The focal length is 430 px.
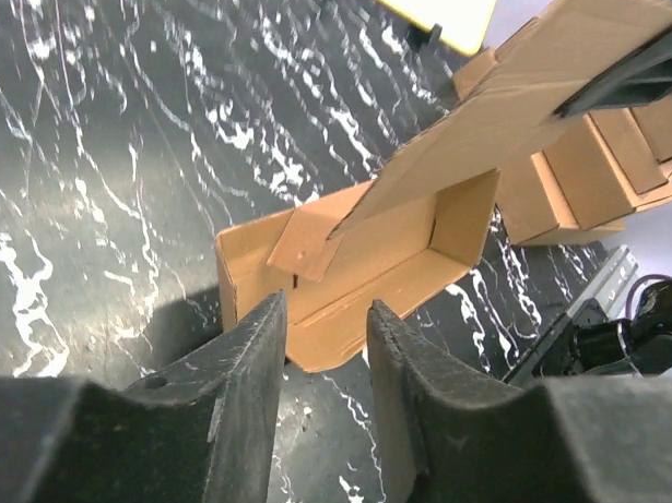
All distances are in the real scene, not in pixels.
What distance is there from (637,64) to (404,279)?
0.690 feet

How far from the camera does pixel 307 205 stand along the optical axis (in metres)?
0.25

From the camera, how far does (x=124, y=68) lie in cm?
32.7

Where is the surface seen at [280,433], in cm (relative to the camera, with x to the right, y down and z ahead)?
(-3.8, 12.5, 29.3)

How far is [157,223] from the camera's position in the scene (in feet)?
0.98

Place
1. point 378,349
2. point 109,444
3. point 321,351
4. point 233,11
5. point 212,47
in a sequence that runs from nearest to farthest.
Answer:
point 109,444
point 378,349
point 321,351
point 212,47
point 233,11

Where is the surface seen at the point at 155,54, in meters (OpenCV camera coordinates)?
(-0.149, -0.163, 0.348)

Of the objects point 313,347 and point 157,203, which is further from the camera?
point 157,203

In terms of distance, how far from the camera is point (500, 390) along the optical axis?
70 millimetres

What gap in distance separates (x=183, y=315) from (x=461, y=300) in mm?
284

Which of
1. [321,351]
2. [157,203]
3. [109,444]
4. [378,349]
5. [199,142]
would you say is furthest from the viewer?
[199,142]

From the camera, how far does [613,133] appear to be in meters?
0.48

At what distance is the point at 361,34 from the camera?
0.52 meters

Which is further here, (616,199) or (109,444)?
(616,199)

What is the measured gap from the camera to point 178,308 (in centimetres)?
28.5

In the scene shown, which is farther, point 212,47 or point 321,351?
point 212,47

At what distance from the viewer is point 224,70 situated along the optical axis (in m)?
0.38

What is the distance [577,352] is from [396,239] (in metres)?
0.30

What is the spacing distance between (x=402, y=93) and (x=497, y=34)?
338 mm

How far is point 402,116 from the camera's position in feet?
1.67

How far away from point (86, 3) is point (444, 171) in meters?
0.31

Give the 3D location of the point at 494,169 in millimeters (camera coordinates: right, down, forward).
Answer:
(125, -65, 339)

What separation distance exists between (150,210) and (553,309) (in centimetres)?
48.2
